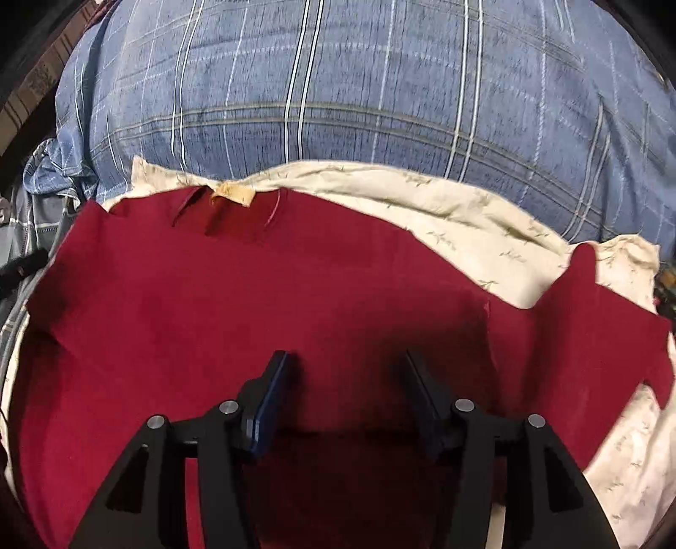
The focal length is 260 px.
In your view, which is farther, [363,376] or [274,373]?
[363,376]

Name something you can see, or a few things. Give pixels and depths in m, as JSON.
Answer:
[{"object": "cream cloth", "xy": [465, 220], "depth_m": 0.222}, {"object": "small tan label", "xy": [235, 192], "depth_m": 0.204}]

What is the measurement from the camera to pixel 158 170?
0.232 m

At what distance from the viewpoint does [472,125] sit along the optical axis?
0.179 meters

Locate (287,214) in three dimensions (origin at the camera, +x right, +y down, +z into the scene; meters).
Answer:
(-0.044, -0.061, 0.200)

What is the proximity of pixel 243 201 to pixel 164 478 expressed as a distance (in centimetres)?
20.9

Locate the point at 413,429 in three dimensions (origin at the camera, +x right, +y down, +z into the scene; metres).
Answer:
(0.033, 0.065, 0.105)

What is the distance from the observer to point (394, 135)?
201mm

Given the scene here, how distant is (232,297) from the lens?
139mm

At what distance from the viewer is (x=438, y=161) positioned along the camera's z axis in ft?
0.677

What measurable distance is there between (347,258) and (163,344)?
5.05 inches

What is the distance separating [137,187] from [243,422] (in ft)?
1.125

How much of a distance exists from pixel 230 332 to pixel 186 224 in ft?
0.415

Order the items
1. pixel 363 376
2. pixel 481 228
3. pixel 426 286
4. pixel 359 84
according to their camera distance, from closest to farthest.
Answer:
pixel 363 376 < pixel 426 286 < pixel 359 84 < pixel 481 228

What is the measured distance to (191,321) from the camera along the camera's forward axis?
0.129 metres

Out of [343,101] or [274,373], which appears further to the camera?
[343,101]

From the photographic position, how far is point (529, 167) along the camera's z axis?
0.182 m

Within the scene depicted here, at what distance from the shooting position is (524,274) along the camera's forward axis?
17.9cm
